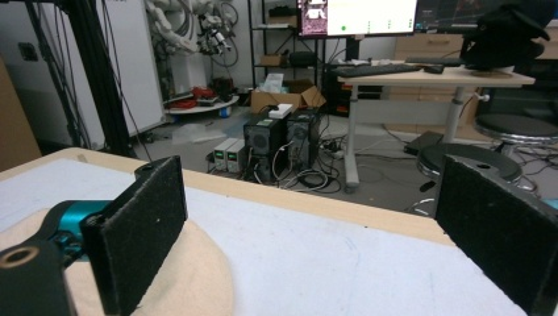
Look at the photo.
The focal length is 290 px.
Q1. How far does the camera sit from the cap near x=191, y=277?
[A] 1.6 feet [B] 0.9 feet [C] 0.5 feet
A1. [B]

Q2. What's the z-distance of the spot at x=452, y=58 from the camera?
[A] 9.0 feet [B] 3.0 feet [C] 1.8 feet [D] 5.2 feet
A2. [D]

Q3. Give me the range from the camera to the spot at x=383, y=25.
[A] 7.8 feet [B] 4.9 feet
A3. [B]

